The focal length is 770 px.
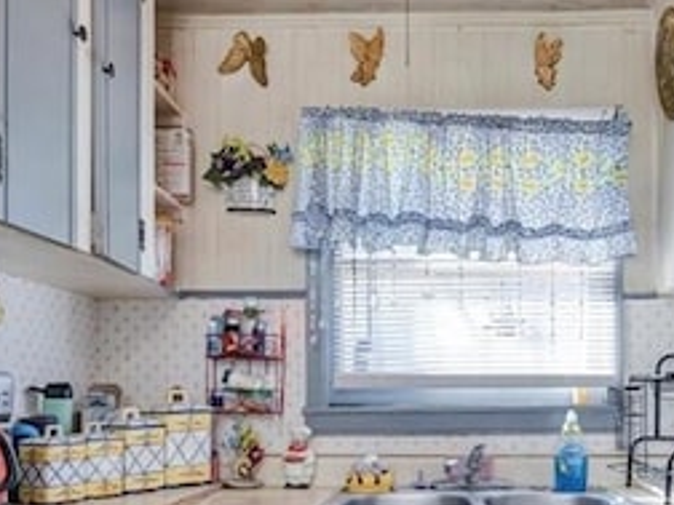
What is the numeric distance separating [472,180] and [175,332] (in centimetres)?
115

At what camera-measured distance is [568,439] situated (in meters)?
2.34

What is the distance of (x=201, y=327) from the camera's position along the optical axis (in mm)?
2723

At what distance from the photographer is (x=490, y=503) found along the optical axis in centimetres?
226

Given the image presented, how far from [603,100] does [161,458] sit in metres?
1.89

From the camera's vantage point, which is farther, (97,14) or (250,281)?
(250,281)

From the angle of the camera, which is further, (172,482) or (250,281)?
(250,281)

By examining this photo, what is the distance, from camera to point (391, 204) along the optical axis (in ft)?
8.69

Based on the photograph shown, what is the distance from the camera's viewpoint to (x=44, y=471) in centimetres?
192

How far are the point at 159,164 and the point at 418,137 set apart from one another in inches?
34.6

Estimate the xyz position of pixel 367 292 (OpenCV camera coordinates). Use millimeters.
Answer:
(116, 151, 2683)

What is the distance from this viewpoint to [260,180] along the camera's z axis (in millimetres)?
2797

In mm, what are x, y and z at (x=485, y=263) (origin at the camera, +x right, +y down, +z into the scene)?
(521, 46, 2640)

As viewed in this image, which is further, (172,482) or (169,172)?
(169,172)

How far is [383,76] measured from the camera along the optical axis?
2.82 meters

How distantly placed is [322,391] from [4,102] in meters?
1.36

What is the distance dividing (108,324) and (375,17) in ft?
4.67

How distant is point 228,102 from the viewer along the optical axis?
2875 mm

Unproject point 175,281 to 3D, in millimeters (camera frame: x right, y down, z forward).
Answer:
(-549, 120, 2752)

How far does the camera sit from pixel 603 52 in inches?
108

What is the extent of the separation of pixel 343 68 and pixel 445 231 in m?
0.69
